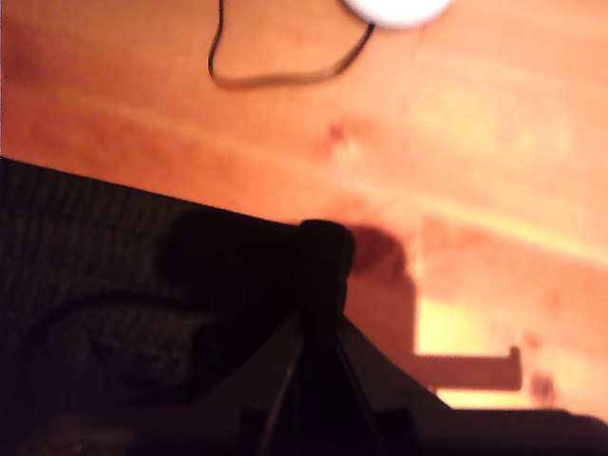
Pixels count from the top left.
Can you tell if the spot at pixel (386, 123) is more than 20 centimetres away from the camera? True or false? true
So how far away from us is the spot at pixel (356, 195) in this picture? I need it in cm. 25.0
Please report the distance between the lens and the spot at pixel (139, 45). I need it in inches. 11.7
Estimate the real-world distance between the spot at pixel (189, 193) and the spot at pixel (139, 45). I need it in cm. 12.0
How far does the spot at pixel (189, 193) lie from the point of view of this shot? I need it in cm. 26.0
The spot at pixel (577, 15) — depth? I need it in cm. 27.5
